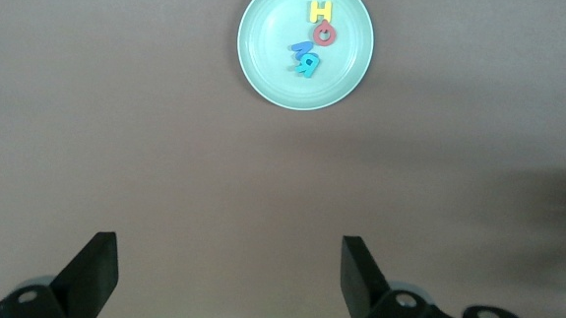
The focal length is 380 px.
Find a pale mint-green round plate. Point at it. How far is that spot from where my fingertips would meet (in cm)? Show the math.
Where the fingertips would meet: at (230, 254), depth ~ 16.4 cm
Pale mint-green round plate: at (276, 23), depth ~ 57.5 cm
Forward = object depth - fingertip depth = 57.5 - 16.4 = 41.1 cm
Right of the fingertips ~ 4.3 cm
Down from the fingertips ~ -19.4 cm
Straight-line distance = sqrt(forward**2 + right**2 + down**2) = sqrt(41.1**2 + 4.3**2 + (-19.4)**2) = 45.7 cm
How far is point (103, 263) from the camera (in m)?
0.139
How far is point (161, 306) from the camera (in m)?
0.692
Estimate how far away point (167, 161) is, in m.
0.631
